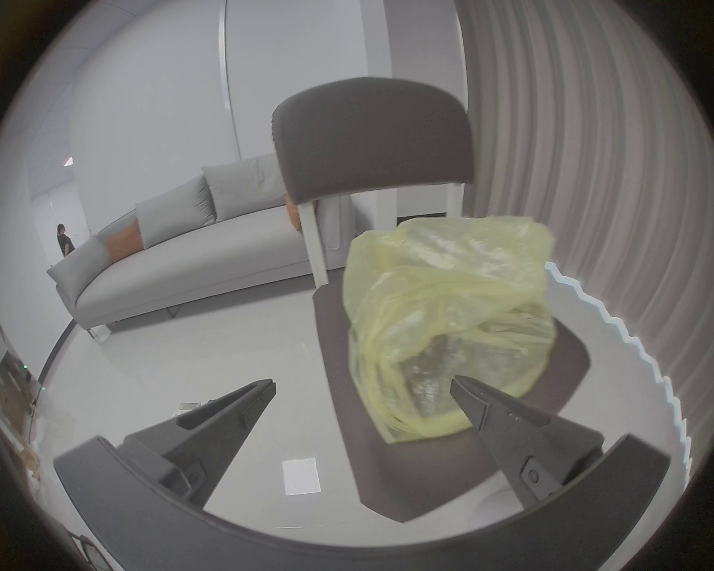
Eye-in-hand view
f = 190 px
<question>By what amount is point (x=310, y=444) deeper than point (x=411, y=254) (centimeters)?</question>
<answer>23.9 centimetres</answer>
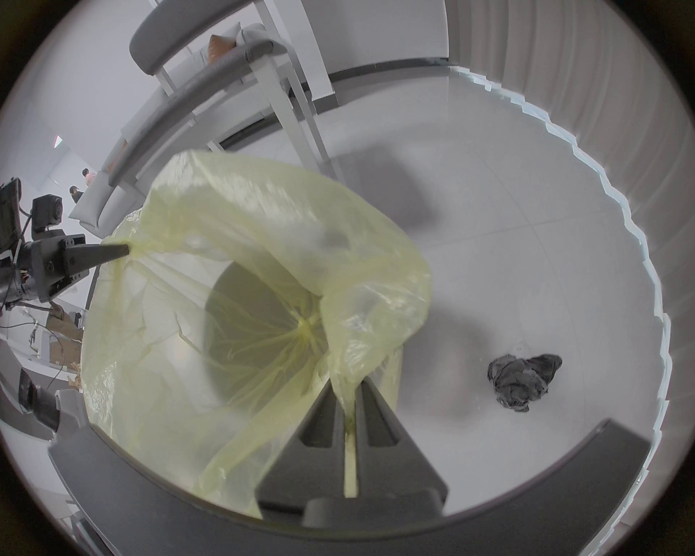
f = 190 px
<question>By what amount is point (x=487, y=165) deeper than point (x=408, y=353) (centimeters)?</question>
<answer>12.1 centimetres</answer>
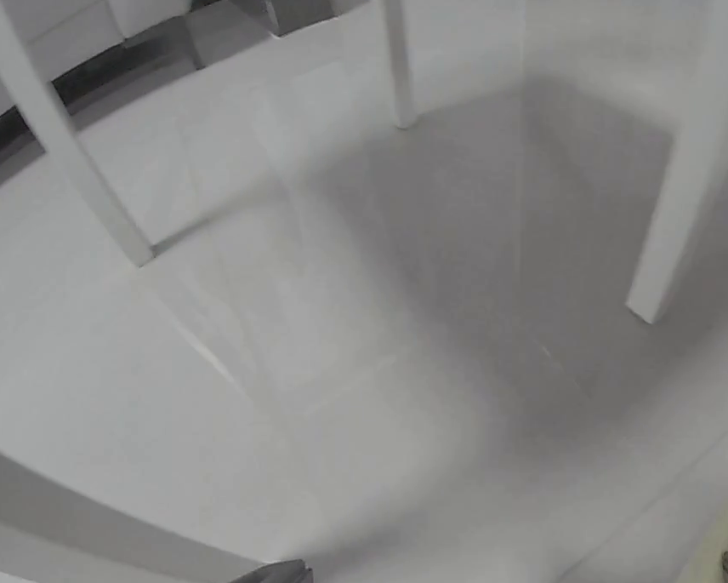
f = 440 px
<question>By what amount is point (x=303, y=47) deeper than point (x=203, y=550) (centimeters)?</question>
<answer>63.4 centimetres</answer>
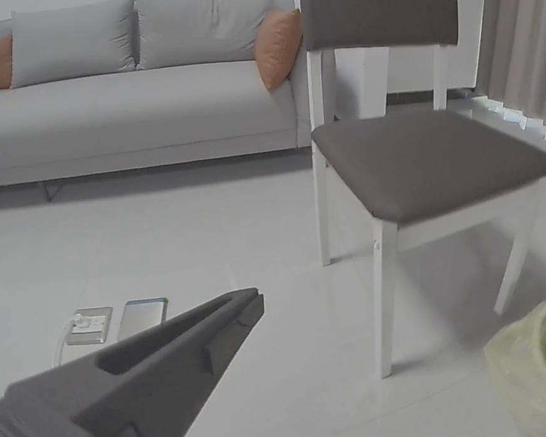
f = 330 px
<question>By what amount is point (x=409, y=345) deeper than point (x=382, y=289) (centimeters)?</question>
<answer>19.5 centimetres</answer>
